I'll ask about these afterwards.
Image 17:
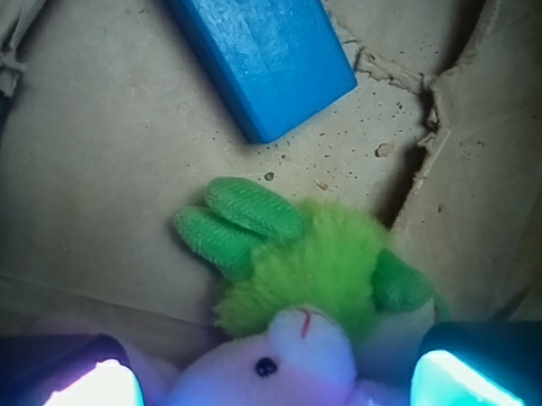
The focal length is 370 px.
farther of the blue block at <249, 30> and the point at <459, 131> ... The point at <459, 131>.
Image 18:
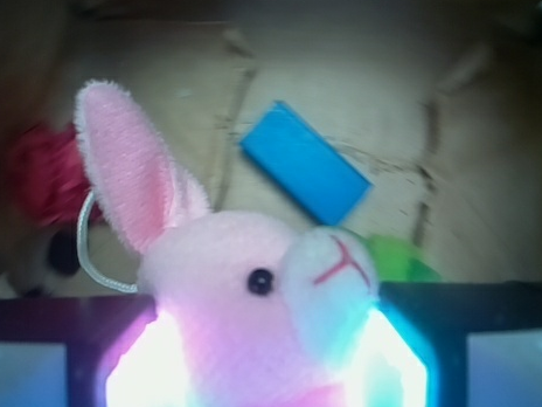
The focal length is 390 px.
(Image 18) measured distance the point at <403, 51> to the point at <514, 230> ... 10.7 cm.
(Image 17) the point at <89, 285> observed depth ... 9.1 cm.
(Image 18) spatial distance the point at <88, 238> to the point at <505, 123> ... 22.4 cm.
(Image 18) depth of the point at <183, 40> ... 20.5 cm.
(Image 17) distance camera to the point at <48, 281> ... 8.8 cm.
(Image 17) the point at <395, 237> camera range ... 11.2 cm.
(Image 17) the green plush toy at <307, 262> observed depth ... 8.8 cm.
